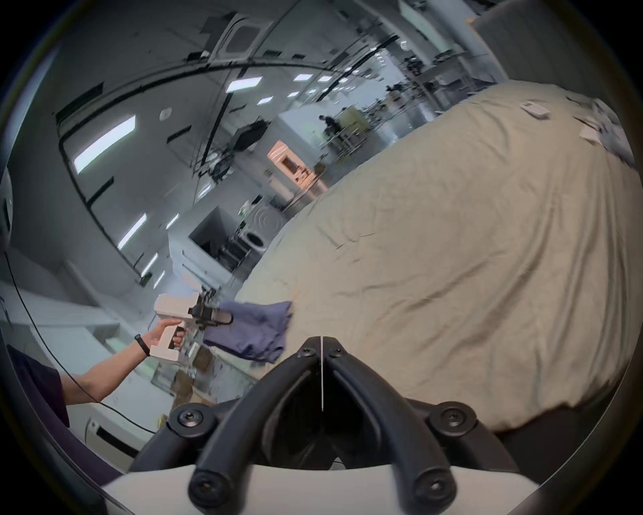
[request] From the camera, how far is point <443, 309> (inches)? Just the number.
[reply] 7.8
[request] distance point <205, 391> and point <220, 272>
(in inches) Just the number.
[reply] 214.8
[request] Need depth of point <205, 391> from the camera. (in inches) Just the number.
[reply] 68.7
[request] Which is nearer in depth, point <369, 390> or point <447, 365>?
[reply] point <369, 390>
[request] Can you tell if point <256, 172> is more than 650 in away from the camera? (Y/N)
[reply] N
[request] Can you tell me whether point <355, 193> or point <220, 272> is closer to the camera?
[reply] point <355, 193>
